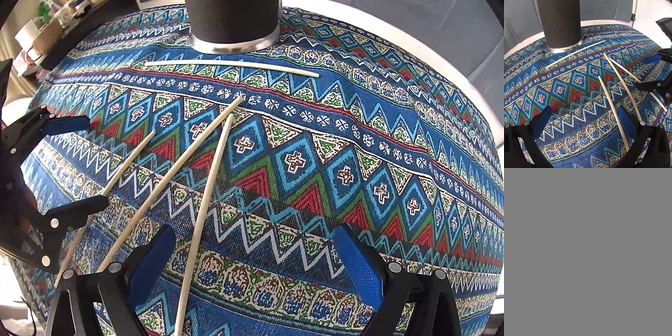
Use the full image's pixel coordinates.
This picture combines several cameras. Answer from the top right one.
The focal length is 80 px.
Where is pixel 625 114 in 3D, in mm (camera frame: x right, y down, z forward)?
(47, 37, 85)

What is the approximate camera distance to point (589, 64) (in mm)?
165

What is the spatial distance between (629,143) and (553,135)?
0.115 meters

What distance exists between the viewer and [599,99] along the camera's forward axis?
0.125 meters

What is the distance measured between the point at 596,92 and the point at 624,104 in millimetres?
54

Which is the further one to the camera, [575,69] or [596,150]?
[575,69]

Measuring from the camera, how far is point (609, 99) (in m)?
0.123

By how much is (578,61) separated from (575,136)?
0.149 meters

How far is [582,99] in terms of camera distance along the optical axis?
124mm

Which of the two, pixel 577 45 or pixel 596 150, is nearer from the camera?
pixel 596 150

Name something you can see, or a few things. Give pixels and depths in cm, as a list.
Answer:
- tall dark cylindrical holder (561,25): 13.8 cm
- patterned blue tablecloth (571,82): 14.0 cm

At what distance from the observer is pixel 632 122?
6.7 cm

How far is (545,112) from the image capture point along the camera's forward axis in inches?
3.45

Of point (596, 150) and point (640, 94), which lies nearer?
point (596, 150)

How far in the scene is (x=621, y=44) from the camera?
0.748ft

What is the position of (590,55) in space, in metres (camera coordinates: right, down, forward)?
(0.006, -0.070, 0.185)

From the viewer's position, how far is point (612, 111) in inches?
4.47

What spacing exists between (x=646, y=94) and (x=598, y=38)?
221 mm
